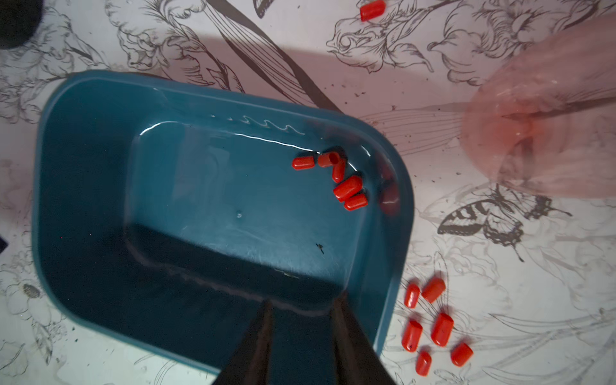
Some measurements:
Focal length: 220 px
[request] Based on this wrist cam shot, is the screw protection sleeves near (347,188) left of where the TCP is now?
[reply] No
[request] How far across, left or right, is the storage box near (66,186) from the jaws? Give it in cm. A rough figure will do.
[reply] left 18
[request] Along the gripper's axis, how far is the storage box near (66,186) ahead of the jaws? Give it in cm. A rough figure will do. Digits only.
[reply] 8
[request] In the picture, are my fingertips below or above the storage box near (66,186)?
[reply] Below
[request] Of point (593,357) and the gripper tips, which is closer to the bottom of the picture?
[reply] Point (593,357)
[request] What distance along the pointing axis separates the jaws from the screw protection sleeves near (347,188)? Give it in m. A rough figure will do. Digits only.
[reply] 0.09
